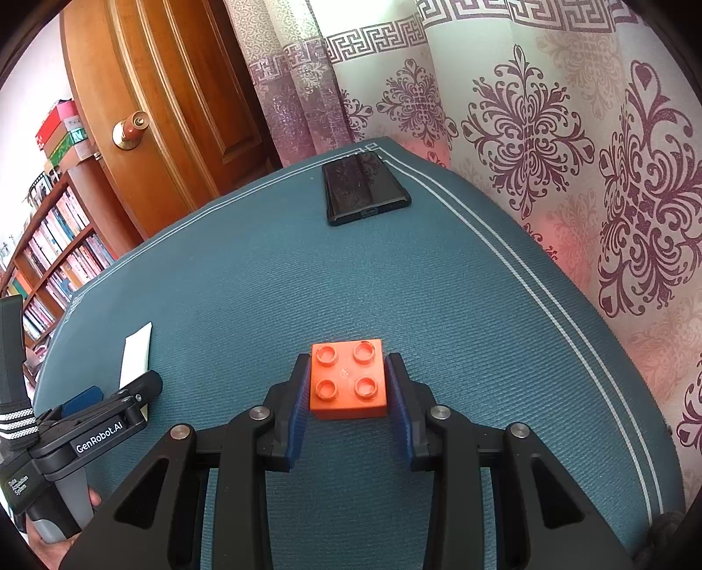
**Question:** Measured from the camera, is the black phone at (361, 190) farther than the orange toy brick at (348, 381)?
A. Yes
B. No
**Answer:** A

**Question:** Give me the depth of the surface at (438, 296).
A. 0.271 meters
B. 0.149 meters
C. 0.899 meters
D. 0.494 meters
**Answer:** B

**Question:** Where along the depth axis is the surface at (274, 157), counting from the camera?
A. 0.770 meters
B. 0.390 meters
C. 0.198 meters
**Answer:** A

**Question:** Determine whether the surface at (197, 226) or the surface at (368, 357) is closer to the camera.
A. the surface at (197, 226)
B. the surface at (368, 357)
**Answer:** B

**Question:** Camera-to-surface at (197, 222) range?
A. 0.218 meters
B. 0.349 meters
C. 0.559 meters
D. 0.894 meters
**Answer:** B

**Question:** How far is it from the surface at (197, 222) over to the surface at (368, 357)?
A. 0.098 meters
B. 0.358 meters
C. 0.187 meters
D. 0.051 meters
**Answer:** B

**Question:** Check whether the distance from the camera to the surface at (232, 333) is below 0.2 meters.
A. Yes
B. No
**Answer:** A

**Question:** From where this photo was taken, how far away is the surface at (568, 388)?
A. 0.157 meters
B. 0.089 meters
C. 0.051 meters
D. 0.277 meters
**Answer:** B

